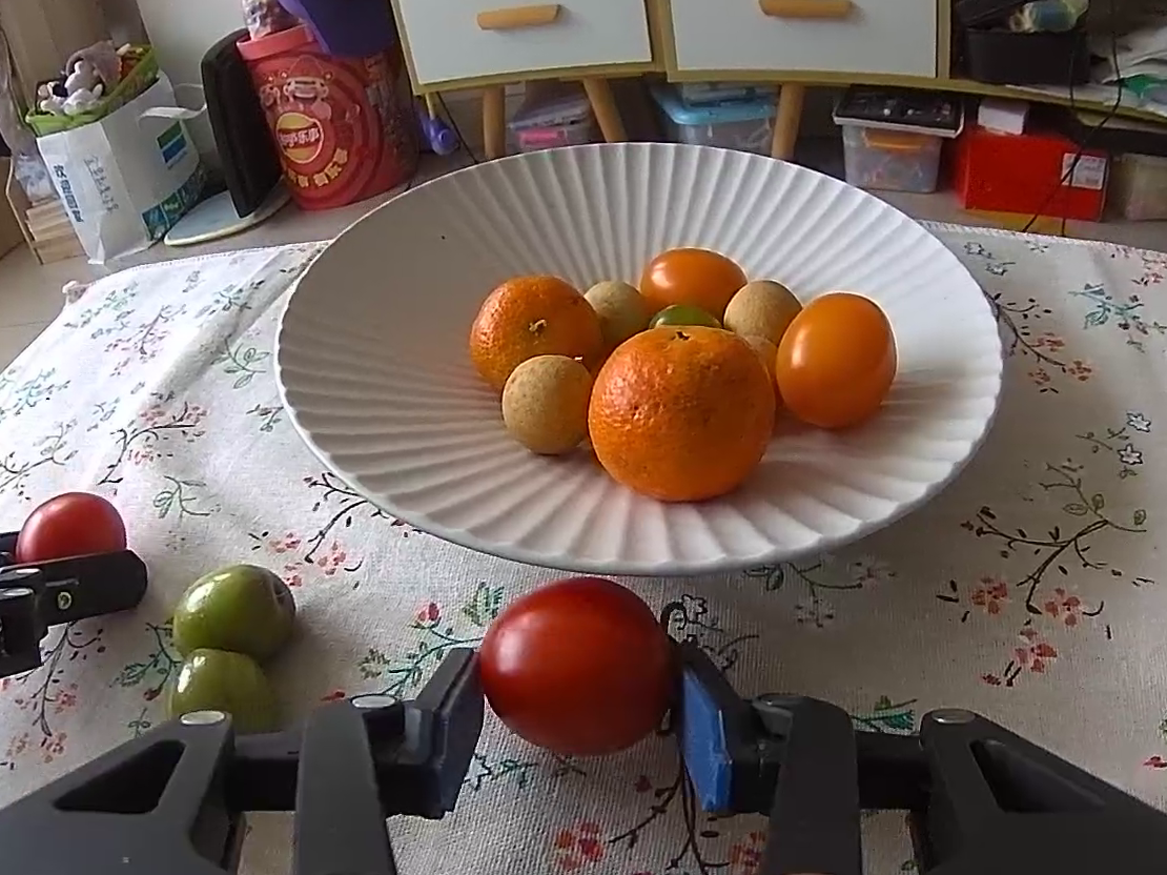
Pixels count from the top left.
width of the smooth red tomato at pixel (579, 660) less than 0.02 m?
no

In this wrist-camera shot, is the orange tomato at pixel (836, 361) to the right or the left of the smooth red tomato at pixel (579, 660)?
right

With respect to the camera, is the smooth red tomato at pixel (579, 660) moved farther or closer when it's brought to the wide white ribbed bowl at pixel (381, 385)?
farther

